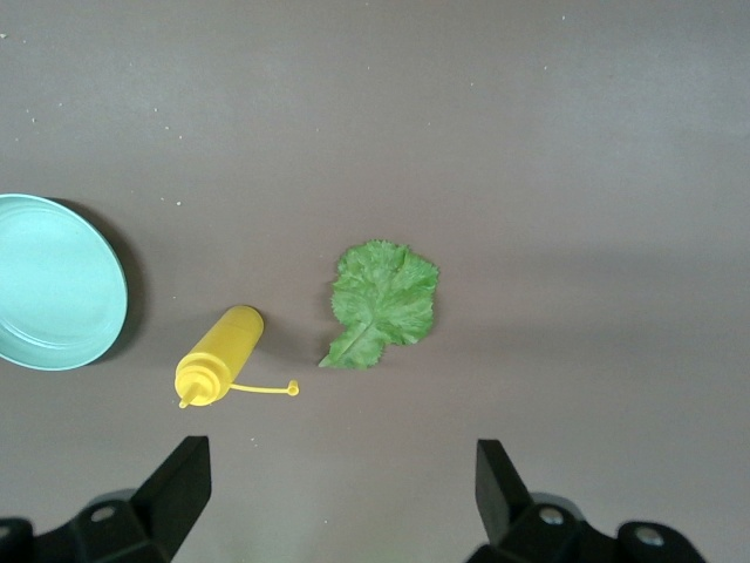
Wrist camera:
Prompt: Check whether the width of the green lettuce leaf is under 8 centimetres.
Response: no

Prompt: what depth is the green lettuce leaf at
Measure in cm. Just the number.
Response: 49.7

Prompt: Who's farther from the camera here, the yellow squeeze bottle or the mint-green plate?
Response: mint-green plate

